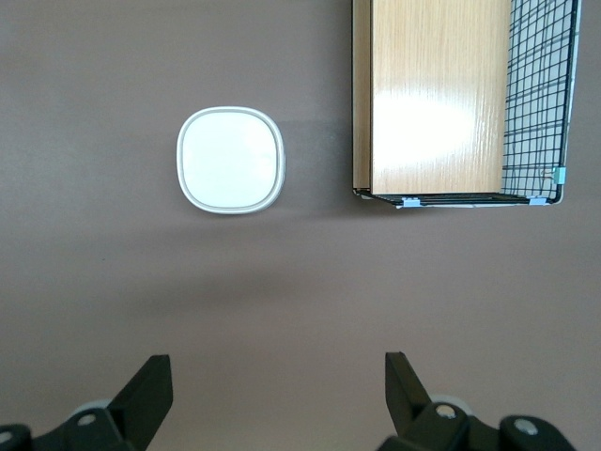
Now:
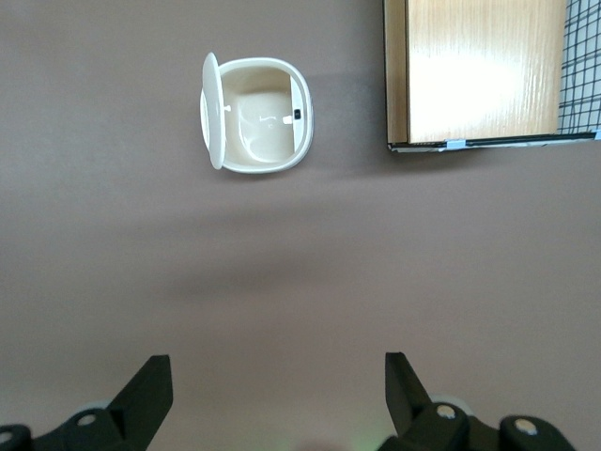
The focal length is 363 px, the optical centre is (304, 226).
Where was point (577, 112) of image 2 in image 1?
[516, 176]
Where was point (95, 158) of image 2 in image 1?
[62, 187]
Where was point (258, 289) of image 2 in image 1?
[223, 324]
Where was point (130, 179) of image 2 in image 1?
[98, 210]
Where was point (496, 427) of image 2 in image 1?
on the gripper
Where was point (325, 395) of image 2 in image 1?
[286, 431]
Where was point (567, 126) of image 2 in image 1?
[509, 187]
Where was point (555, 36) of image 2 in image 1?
[498, 108]
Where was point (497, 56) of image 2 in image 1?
[450, 122]
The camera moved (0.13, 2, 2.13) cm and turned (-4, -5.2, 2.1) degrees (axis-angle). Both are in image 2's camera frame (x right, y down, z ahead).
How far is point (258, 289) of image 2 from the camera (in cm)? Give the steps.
Same point in image 1: (223, 324)
Lens distortion: small
Corrected for the turn = (223, 324) rotated by (4, 5.2, -2.1) degrees = (261, 298)
Parallax in y = 298 − 289 = 9 px, too small to triangulate
Depth by eye ≈ 61.1 cm
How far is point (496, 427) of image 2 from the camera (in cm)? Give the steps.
Same point in image 1: it moves with the camera, so can't triangulate
Depth by eye ≈ 63.4 cm
